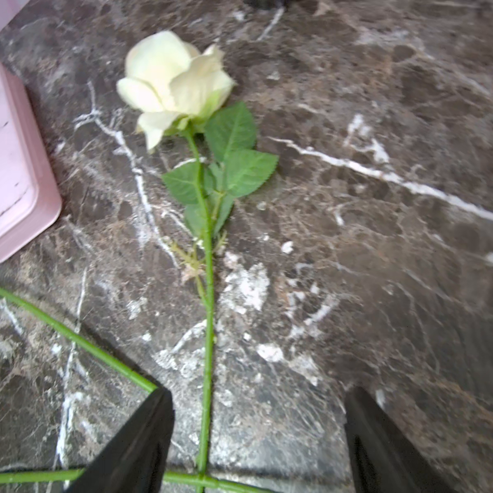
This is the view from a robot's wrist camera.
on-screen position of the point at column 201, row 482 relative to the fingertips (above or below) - Below
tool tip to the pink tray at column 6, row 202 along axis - 6.4 inches
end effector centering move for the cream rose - Left by 2.3 inches / up by 3.8 inches
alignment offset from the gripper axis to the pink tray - Left by 8.4 inches / up by 0.6 inches
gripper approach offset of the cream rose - 6.5 inches
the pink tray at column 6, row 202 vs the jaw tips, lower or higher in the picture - Higher
